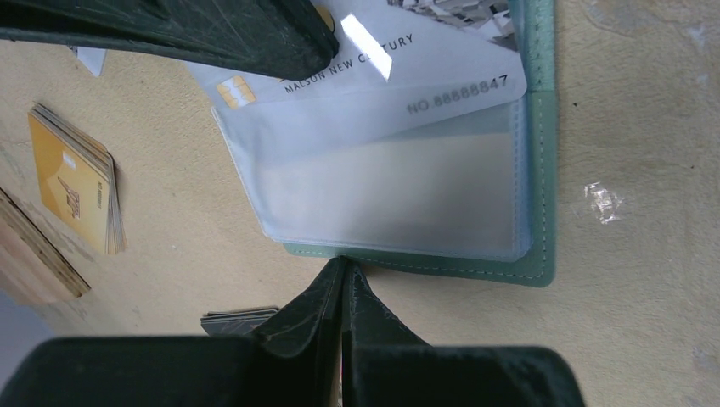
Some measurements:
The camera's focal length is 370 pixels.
**Question:** Find the depth of point x=632, y=337. In m, please. Number only.
**Answer:** 0.111

**Question:** Which of these two is further from the camera: the teal card holder at x=540, y=195, point x=396, y=237?
**Answer:** point x=396, y=237

**Question:** What is the distance between the camera and the silver-white credit card at x=399, y=80? In m, please. Number only.
**Answer:** 0.092

**Question:** What's the depth of point x=117, y=153 in this frame? In m, please. Number only.
**Answer:** 0.184

**Question:** Along the viewing direction, how far away is point x=126, y=204? In m, please. Number only.
**Answer:** 0.208

**Question:** How much distance lies between the teal card holder at x=540, y=195 and the silver-white credit card at x=399, y=80, point to point? In m, please. Number only.
**Answer:** 0.047

**Question:** Along the viewing direction, how far away is point x=162, y=241? In m, please. Number only.
**Answer:** 0.213

**Question:** Depth estimate for point x=207, y=142, please. In m, please. Number only.
**Answer:** 0.149

